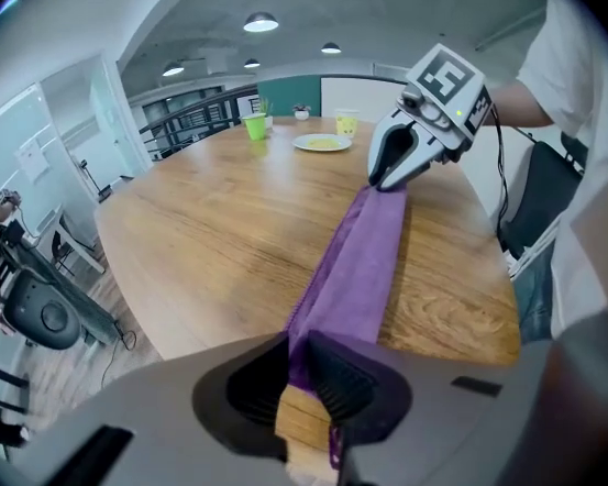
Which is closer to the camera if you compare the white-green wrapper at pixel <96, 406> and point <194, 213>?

This photo doesn't show any white-green wrapper.

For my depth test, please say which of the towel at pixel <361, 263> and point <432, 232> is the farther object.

Of the towel at pixel <361, 263> and point <432, 232>, the more remote from the camera is point <432, 232>.

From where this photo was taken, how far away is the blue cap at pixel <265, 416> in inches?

There isn't a blue cap in this view.

